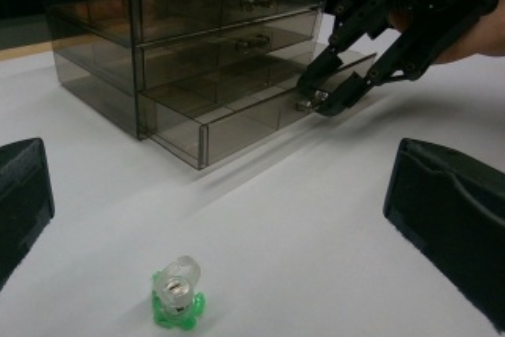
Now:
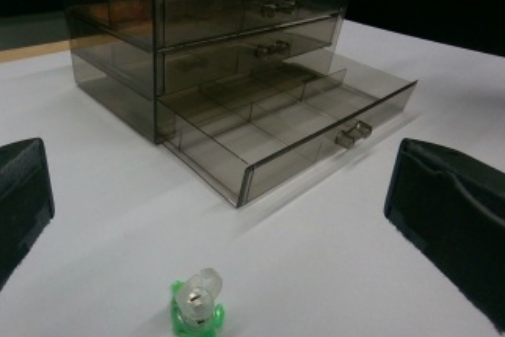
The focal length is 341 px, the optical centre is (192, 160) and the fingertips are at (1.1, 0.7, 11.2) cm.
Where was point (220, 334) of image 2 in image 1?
[200, 321]
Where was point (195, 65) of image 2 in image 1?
[175, 60]
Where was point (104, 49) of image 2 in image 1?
[85, 47]
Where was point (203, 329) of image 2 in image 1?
[183, 317]
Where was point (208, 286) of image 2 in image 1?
[186, 273]
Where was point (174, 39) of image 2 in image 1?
[153, 35]
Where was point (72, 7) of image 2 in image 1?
[52, 6]
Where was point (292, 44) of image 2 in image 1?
[273, 38]
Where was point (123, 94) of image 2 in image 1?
[106, 92]
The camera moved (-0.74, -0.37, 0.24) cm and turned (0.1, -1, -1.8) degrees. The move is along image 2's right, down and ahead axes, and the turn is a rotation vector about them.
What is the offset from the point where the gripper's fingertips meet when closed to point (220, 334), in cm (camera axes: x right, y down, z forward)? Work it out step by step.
Match in image 1: (200, 321)
Lens distortion: small
Without the rotation = (200, 321) rotated by (-0.1, 1, 1.8) degrees = (201, 322)
Parallax in x = 201 - 220 = -19 px
Pixels from centre = 201 - 192 = 9 px
Depth = (focal length * move right - pixels from centre * move ahead) / parallax = (341 * (-0.74) - 9 * 0.24) / (-19) = (-252.34 - 2.16) / (-19) = -254.5 / (-19) = 13.4 cm
Right of the camera = (x - centre x) * depth / focal length = (220 - 192) * 13.4 / 341 = 1.1 cm
Down from the camera = (y - centre y) * depth / focal length = (334 - 160) * 13.4 / 341 = 6.8 cm
Offset = (right, down, depth) - fingertips = (1.1, 6.8, 13.4) - (1.1, 0.7, 11.2) = (0.0, 6.1, 2.2) cm
Would the fingertips close on that exact spot? no
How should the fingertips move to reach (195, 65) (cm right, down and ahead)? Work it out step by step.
Match in image 1: (175, 60)
Lens distortion: small
Without the rotation = (175, 60) rotated by (-0.1, 1, 1.8) degrees = (184, 60)
Parallax in x = 184 - 195 = -11 px
Pixels from centre = 184 - 192 = -8 px
Depth = (focal length * move right - pixels from centre * move ahead) / parallax = (341 * (-0.74) - (-8) * 0.24) / (-11) = (-252.34 - (-1.92)) / (-11) = -250.42 / (-11) = 22.8 cm
Right of the camera = (x - centre x) * depth / focal length = (195 - 192) * 22.8 / 341 = 0.2 cm
Down from the camera = (y - centre y) * depth / focal length = (65 - 160) * 22.8 / 341 = -6.4 cm
Offset = (right, down, depth) - fingertips = (0.2, -6.4, 22.8) - (1.1, 0.7, 11.2) = (-0.9, -7.1, 11.6) cm
Would the fingertips close on that exact spot? no
